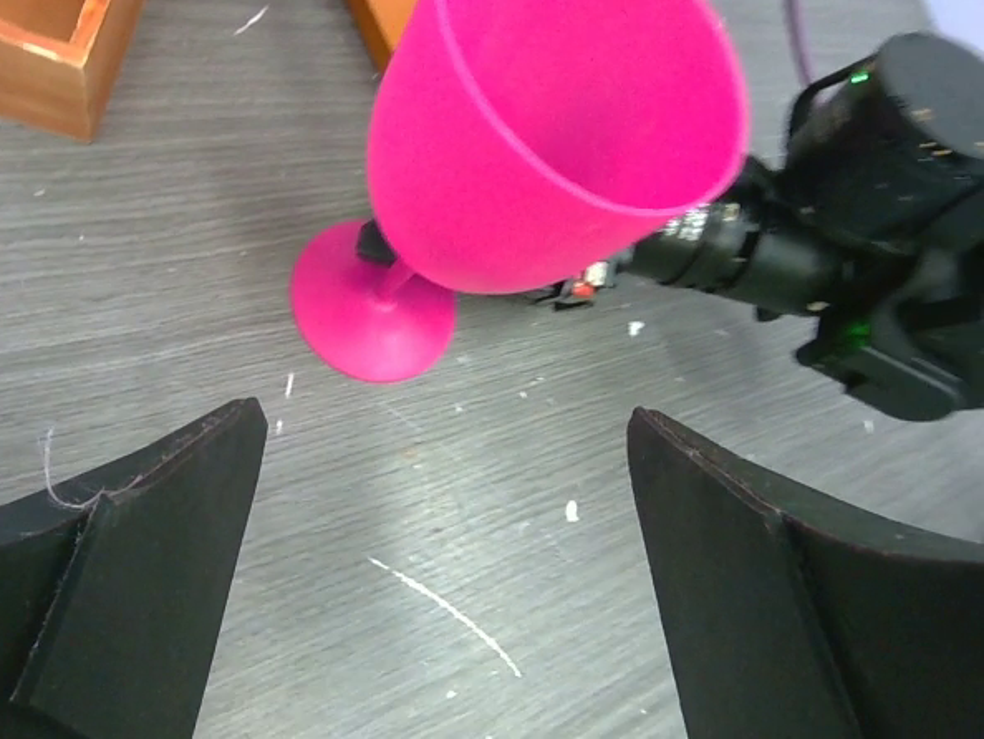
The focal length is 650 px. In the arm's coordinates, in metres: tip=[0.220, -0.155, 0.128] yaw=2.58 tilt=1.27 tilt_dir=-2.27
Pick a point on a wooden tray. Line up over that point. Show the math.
Wooden tray: at (17, 50)
Where the gripper would land: (320, 485)
Gap right in the picture ≈ -0.121 m
Gap up in the picture ≈ 0.122 m
Picture right, in the arm's axes = (cos(yaw), sin(yaw)) = (cos(2.58), sin(2.58)) = (-0.846, 0.533)
Picture up, in the arm's axes = (-sin(yaw), cos(yaw)) = (-0.533, -0.846)
Move = gap right * picture right + gap up * picture up = -0.121 * (-0.846, 0.533) + 0.122 * (-0.533, -0.846) = (0.037, -0.168) m
Target = tip + move = (0.220, -0.155) + (0.037, -0.168) = (0.257, -0.323) m
Length of the move = sqrt(0.037^2 + (-0.168)^2) = 0.172 m
Already lined up (within 0.02 m)? 0.172 >= 0.02, so no
